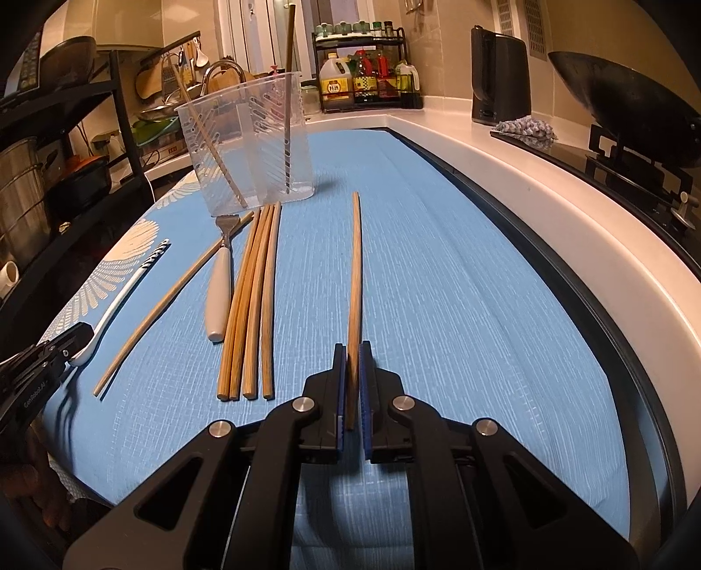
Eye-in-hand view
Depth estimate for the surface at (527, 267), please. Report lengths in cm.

Approximately 17.1 centimetres.

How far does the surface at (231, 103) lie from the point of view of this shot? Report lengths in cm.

Approximately 22.4 centimetres.

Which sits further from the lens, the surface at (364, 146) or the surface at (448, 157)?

The surface at (364, 146).

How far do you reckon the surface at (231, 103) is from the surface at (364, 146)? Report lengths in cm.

Approximately 31.5 centimetres.

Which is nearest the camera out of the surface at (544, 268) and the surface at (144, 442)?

The surface at (144, 442).

